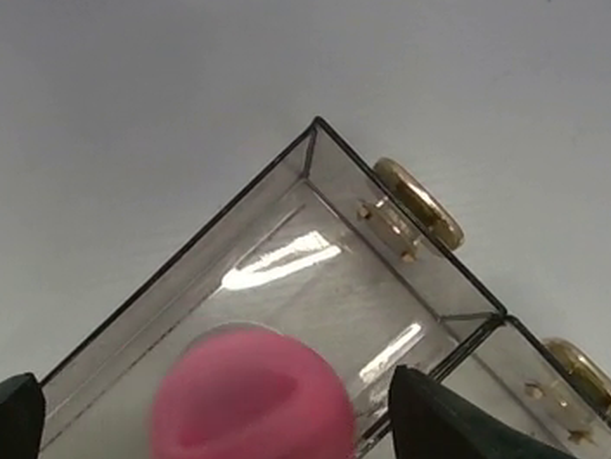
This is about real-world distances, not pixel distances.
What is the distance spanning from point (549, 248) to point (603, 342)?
4.1 centimetres

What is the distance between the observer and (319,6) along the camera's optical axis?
290 millimetres

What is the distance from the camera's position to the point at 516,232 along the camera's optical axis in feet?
0.911

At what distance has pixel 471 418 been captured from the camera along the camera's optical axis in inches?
4.42

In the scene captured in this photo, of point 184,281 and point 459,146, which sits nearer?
point 184,281

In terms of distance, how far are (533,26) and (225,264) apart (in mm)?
157

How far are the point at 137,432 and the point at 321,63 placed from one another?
0.535 ft

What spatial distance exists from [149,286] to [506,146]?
0.151 m

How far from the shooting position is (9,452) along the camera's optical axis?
0.121 m

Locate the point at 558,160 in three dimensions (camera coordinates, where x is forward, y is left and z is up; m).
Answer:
(0.284, -0.099, 0.027)

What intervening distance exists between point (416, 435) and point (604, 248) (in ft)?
0.592

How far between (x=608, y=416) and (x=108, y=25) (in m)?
0.235

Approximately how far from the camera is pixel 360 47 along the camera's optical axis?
0.288m

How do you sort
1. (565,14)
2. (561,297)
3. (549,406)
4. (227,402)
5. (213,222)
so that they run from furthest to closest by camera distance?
(565,14) → (561,297) → (213,222) → (549,406) → (227,402)

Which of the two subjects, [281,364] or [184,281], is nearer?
[281,364]

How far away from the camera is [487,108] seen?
0.287m

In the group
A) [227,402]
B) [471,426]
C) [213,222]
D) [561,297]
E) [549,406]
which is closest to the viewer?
[471,426]

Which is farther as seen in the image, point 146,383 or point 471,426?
point 146,383

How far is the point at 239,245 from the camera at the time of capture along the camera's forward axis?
0.267 metres

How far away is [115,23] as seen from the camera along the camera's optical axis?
11.15 inches

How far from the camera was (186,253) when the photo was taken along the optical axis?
25.8 cm

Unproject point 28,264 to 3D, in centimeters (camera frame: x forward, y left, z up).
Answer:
(26.1, 10.9, -1.3)

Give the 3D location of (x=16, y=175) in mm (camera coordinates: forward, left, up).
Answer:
(268, 116, 22)
